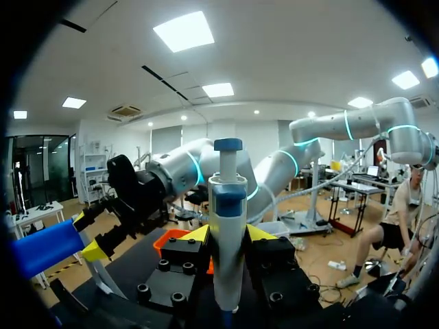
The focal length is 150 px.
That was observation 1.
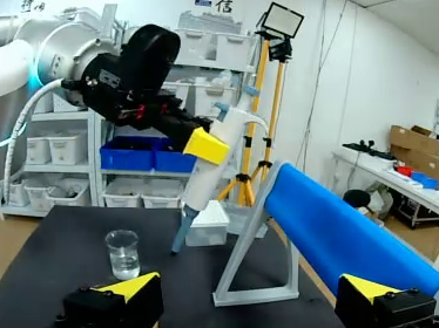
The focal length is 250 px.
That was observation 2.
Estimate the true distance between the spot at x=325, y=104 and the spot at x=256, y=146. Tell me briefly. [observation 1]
About 9.4 feet apart.
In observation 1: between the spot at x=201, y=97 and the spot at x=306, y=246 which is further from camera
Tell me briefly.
The spot at x=201, y=97 is further away.
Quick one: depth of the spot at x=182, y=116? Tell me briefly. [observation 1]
About 14.2 feet.
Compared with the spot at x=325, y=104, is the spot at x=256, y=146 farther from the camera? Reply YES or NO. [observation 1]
YES
